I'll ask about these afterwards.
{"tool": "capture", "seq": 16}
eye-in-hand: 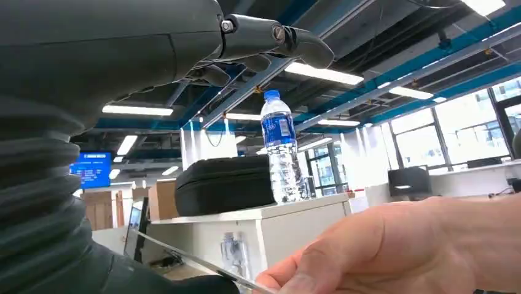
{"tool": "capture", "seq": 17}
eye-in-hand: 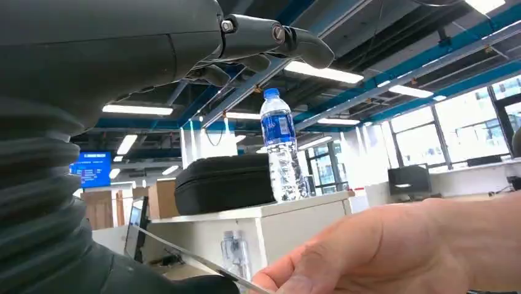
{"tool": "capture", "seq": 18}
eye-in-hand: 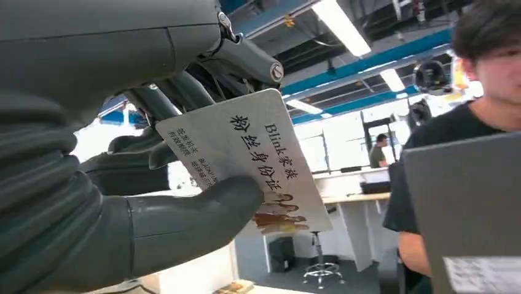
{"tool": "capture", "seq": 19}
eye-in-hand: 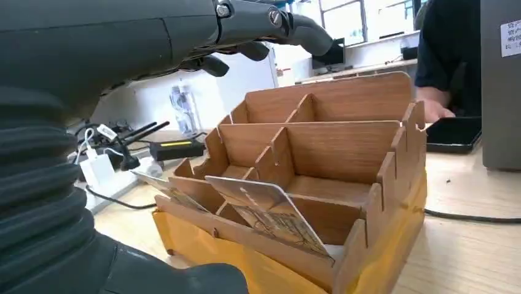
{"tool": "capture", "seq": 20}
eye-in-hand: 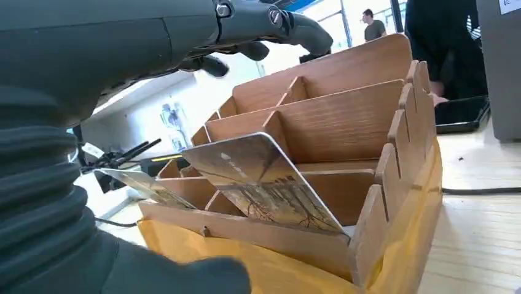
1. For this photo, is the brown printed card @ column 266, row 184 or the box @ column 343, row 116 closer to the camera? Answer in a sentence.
The brown printed card is nearer.
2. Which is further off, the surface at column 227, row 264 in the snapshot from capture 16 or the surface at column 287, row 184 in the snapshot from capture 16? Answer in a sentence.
I'd go with the surface at column 227, row 264 in the snapshot from capture 16.
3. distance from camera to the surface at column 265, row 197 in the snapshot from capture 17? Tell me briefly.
Depth: 567 millimeters.
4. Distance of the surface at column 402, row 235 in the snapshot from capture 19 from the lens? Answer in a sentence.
Its depth is about 178 millimeters.
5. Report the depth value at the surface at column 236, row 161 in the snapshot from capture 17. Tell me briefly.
Looks like 563 millimeters.
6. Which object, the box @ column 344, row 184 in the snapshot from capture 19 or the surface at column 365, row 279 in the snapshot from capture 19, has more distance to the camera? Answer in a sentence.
The box @ column 344, row 184 in the snapshot from capture 19 is further.
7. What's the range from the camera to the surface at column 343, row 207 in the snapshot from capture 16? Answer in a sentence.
The surface at column 343, row 207 in the snapshot from capture 16 sits about 525 millimeters away.
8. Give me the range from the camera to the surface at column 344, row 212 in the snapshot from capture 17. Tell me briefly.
Estimated at 525 millimeters.
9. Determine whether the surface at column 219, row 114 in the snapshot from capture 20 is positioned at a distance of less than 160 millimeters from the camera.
no
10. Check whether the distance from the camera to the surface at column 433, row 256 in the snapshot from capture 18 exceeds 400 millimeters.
no
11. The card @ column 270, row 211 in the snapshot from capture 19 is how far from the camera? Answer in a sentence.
The depth is 117 millimeters.
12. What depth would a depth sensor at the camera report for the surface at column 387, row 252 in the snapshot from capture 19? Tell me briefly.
Estimated at 157 millimeters.
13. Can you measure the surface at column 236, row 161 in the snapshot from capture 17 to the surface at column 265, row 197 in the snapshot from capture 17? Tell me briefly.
Straight line: 99 millimeters.
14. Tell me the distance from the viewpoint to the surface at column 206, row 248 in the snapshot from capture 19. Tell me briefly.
Looks like 204 millimeters.
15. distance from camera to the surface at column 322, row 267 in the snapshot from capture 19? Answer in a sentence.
Its depth is about 120 millimeters.
